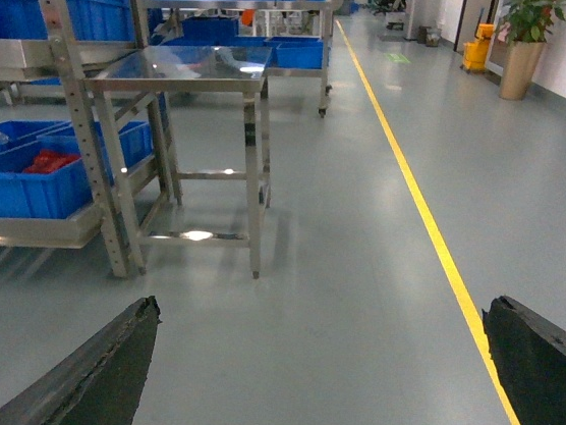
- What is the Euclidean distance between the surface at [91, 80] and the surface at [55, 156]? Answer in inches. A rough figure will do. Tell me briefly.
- Measured point to point, the surface at [91, 80] and the surface at [55, 156] are 24 inches apart.
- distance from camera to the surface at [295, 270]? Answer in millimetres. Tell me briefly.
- The estimated depth of the surface at [295, 270] from the camera is 1682 millimetres.
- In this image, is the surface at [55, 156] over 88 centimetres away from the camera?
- yes
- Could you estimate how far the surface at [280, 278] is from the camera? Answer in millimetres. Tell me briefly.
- From the lens, the surface at [280, 278] is about 1635 millimetres away.
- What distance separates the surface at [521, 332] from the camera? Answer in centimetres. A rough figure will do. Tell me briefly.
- Seen from the camera, the surface at [521, 332] lies at a depth of 9 centimetres.
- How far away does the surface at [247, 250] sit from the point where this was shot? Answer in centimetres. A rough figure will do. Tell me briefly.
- From the viewpoint of this photo, the surface at [247, 250] is 181 centimetres away.
